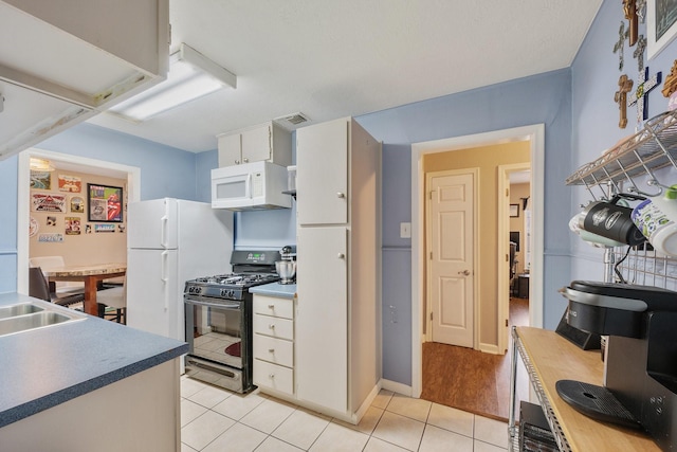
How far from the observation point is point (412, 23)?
143 centimetres

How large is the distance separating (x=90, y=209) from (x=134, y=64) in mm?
5662

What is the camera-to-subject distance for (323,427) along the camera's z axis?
189 centimetres

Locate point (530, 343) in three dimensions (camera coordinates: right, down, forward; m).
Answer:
(0.75, 0.46, 1.09)

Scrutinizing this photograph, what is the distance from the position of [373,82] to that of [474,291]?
8.07ft

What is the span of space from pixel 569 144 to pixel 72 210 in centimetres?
665

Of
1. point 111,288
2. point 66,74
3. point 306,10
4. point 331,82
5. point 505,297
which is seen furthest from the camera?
point 111,288

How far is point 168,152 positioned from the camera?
332 centimetres

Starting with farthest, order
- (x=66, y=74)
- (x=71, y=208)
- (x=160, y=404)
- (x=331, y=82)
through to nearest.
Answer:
(x=71, y=208) → (x=331, y=82) → (x=160, y=404) → (x=66, y=74)

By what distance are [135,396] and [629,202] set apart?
1.74 m

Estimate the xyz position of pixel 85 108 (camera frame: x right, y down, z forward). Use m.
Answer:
(-0.84, -0.39, 0.93)

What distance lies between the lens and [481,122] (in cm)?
206

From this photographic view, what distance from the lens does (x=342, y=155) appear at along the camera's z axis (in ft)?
6.14

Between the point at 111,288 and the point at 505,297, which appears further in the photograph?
the point at 111,288

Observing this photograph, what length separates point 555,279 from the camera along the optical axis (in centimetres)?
182

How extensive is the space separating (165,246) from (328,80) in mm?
2060

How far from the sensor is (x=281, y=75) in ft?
6.21

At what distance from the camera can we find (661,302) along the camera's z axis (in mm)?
626

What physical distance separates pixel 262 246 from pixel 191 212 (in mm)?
789

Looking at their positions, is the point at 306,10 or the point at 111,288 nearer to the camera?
the point at 306,10

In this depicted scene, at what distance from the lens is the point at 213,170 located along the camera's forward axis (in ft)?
9.45

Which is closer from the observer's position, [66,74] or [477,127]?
[66,74]

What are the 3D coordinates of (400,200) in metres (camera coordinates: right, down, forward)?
(0.51, -0.21, 2.32)
